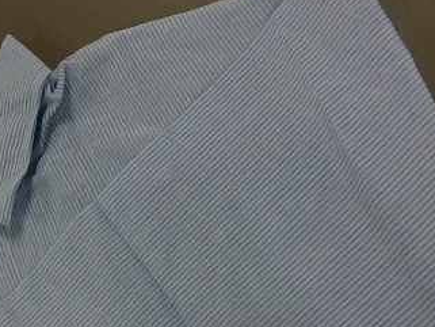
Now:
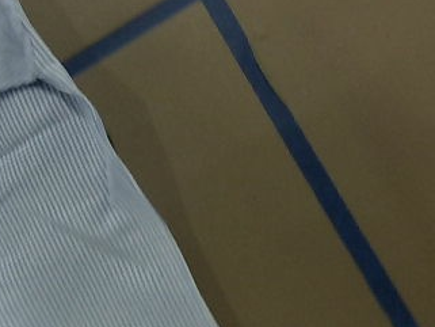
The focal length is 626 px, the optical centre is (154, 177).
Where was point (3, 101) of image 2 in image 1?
out of view
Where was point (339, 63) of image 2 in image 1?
out of view
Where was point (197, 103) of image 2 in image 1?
out of view
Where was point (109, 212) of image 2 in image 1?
out of view
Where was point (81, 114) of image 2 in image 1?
out of view
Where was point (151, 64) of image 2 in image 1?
out of view
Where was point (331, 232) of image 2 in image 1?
out of view
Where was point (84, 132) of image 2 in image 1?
out of view
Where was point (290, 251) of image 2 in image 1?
out of view
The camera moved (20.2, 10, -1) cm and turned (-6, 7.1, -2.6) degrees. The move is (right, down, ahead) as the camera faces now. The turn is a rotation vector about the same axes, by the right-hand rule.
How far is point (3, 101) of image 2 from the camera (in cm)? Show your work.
In image 1: out of view, so can't triangulate
Depth ≈ 32.0 cm
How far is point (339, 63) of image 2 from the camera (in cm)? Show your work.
In image 1: out of view, so can't triangulate
Depth ≈ 28.9 cm
